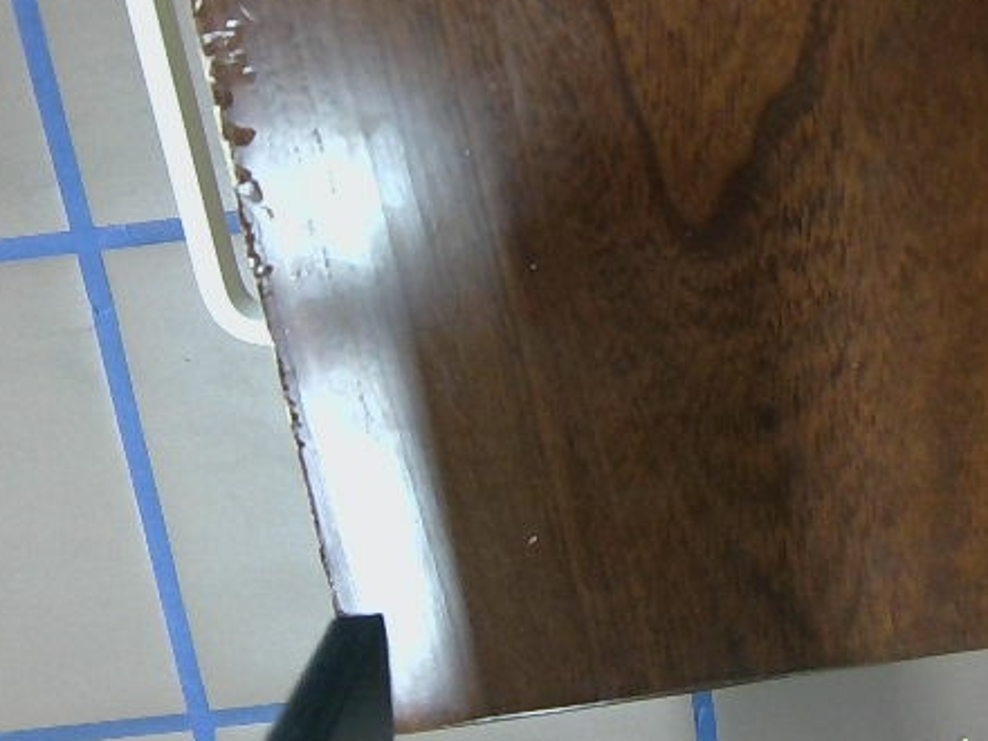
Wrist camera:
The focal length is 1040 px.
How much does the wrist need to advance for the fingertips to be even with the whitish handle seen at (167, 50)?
around 12.6 cm

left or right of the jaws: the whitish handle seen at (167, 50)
left

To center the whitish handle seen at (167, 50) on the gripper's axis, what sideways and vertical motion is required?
13.3 cm to the left, 9.9 cm up

